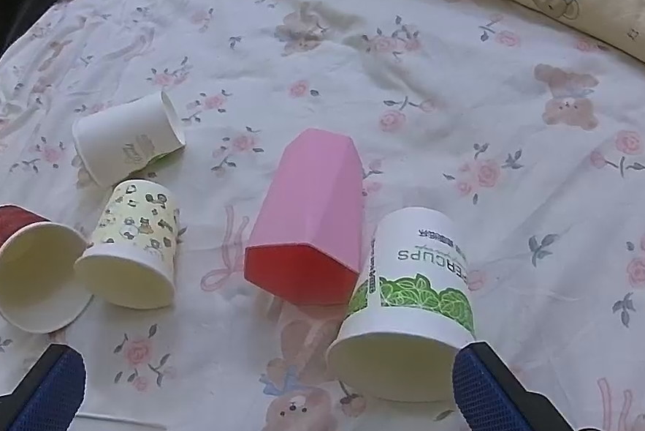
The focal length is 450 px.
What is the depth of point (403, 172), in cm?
30.0
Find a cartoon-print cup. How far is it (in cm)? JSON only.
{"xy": [134, 250], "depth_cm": 27.0}
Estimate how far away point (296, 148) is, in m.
0.283
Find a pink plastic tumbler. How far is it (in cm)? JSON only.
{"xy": [309, 220], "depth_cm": 23.4}
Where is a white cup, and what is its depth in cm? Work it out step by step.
Position in the image: (130, 147)
Opposite edges: (116, 105), (140, 170)
Span in the image = √((140 - 116)² + (170 - 105)²) = 69 px
Real span ≈ 5.9 cm
Distance = focal length · real span / span in the image = 450 · 5.9 / 69 = 38.5 cm
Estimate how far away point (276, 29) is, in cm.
44.3
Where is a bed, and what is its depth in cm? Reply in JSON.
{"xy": [431, 113], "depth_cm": 31.3}
